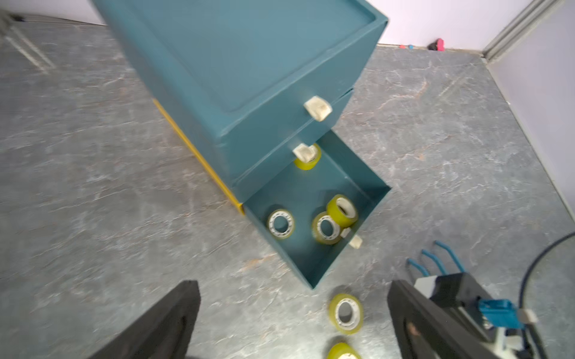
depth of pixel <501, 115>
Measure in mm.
~493 mm.
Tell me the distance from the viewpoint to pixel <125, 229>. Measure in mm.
~293 mm.
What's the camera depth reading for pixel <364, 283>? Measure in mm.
~312 mm.
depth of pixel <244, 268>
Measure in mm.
~297 mm.
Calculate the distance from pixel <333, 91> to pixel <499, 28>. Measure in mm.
~715 mm.
